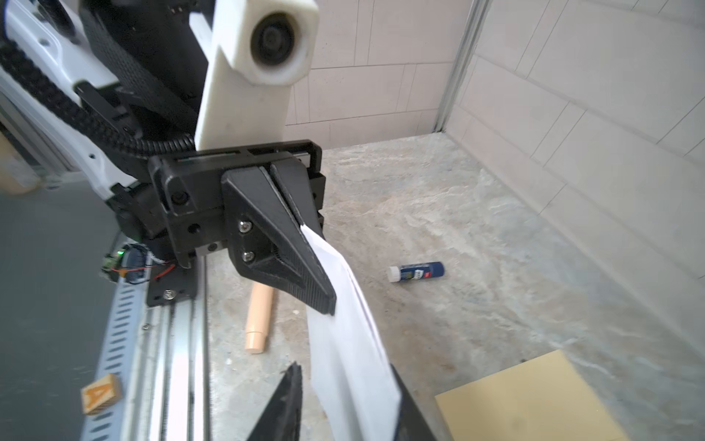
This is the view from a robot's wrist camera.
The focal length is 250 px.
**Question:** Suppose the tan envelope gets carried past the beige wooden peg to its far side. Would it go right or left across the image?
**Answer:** Left

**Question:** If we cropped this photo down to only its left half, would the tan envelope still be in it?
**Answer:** No

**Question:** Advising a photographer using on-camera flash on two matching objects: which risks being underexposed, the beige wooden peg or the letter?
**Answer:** The beige wooden peg

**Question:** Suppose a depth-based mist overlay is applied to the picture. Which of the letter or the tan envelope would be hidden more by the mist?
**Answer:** The tan envelope

